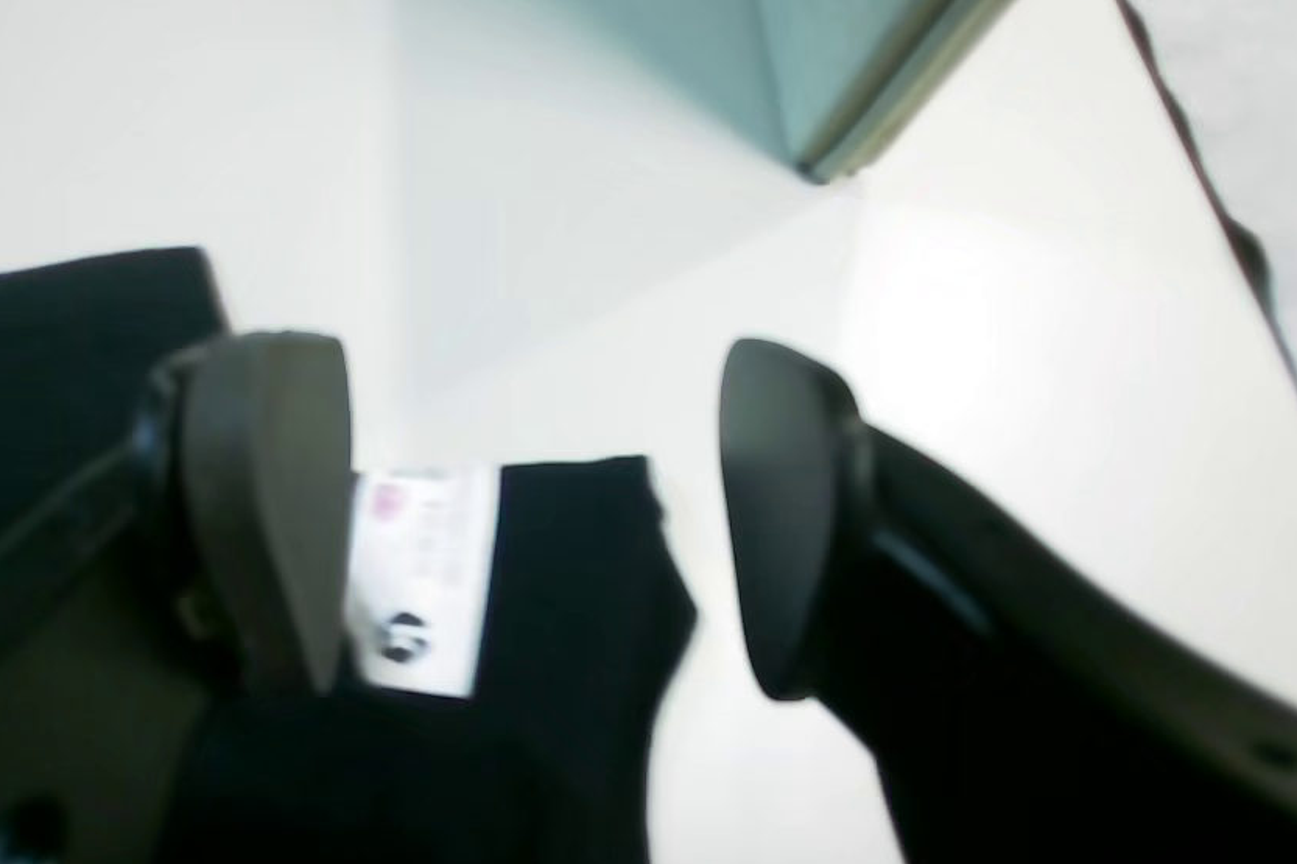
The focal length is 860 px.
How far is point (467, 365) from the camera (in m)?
0.225
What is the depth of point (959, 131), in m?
0.302
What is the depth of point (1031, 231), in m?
0.293
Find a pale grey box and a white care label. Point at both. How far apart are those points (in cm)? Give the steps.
Pale grey box: at (827, 10), depth ≈ 25.8 cm
White care label: at (422, 583), depth ≈ 20.3 cm
Difference across the image ≈ 20.2 cm
Depth difference = 25.8 - 20.3 = 5.5 cm
Distance = sqrt(difference across the image^2 + depth difference^2) = sqrt(20.2^2 + 5.5^2) = 20.9 cm
